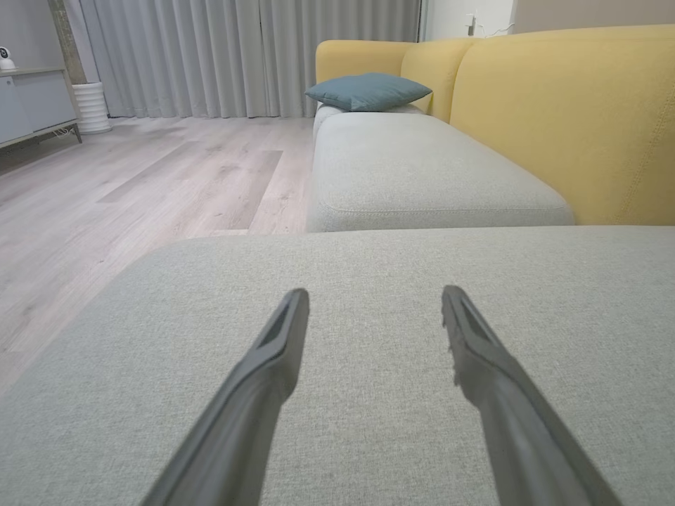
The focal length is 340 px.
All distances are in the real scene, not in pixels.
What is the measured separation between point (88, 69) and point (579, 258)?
4115 millimetres

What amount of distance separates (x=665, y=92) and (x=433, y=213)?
449mm

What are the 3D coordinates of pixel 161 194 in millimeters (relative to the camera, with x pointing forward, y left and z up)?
(1706, 821, 274)

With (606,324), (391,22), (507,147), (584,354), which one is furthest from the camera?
(391,22)

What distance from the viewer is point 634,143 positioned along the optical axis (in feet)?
1.904

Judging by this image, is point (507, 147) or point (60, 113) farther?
point (60, 113)

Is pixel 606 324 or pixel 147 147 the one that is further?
pixel 147 147

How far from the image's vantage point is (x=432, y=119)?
1.440 metres

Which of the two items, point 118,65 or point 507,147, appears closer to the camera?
point 507,147

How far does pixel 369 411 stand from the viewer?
235 millimetres

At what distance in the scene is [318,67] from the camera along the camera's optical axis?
2.711 meters

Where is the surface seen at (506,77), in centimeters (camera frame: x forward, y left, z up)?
(105.1, -53.5, 55.8)

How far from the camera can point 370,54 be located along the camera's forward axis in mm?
2603

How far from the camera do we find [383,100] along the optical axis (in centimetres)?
163.2

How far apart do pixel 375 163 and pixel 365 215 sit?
8.54 inches

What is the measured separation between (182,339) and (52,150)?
2.916 metres

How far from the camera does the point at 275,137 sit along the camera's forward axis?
2.813 meters

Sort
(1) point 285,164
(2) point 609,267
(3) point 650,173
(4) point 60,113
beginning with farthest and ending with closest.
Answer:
(4) point 60,113 > (1) point 285,164 > (3) point 650,173 > (2) point 609,267

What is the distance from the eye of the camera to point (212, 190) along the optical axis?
1.754 metres

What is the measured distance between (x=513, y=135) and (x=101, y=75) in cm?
391.0

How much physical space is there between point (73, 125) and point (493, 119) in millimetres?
2881

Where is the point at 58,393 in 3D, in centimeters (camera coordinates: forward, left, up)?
(27.8, 21.8, -11.0)

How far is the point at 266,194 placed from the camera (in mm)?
1683
